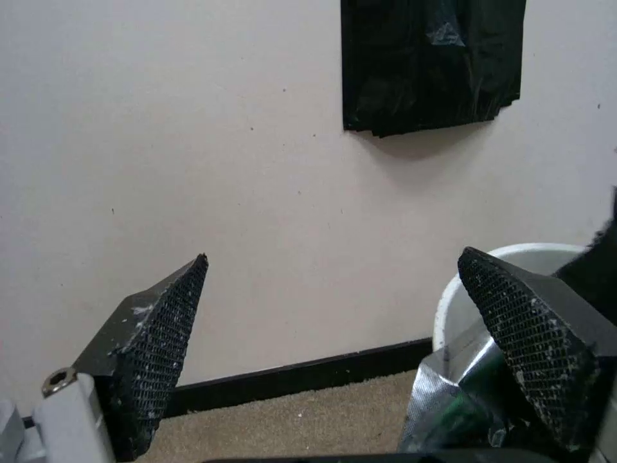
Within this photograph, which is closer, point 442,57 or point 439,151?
point 442,57

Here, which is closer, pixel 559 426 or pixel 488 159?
pixel 559 426

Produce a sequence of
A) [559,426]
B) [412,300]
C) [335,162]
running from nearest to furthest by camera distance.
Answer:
[559,426] < [335,162] < [412,300]

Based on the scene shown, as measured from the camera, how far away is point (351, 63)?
51.7 centimetres

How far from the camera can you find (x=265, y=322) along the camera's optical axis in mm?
632

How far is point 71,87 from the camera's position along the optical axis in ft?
1.647

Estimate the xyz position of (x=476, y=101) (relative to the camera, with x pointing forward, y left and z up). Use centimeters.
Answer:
(53.0, -28.7, 17.0)

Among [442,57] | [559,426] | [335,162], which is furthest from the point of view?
[335,162]

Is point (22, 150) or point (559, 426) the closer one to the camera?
point (559, 426)

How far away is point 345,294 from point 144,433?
563 mm

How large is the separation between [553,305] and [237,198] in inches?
20.69

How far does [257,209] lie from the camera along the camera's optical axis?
1.887 ft

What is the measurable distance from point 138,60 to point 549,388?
58.9 cm

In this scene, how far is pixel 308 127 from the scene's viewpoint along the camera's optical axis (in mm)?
545

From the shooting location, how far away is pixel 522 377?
3.60 inches

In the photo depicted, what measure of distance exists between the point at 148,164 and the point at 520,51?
2.154 ft

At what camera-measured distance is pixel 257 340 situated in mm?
641

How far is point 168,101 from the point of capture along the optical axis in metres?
0.518

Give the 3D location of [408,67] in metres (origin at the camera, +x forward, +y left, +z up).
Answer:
(0.499, -0.161, 0.201)

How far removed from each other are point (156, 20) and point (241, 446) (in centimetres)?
57.3

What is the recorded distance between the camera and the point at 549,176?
1.952 feet

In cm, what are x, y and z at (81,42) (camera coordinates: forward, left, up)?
(48.8, 35.7, 22.8)

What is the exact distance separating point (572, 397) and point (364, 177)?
0.513 meters
